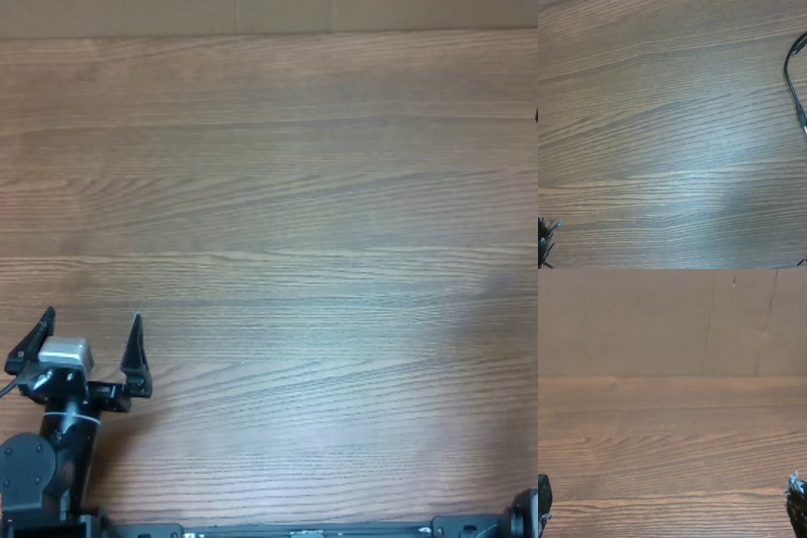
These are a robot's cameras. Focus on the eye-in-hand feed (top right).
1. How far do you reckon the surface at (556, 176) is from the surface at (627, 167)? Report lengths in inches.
approximately 5.6 inches
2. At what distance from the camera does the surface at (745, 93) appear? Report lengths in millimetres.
approximately 446 millimetres
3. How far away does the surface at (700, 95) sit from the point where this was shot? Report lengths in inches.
approximately 18.2 inches
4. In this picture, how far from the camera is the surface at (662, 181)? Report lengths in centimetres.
approximately 45.9 centimetres
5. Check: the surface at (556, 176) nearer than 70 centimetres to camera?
yes
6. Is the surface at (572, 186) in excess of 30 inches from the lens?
no
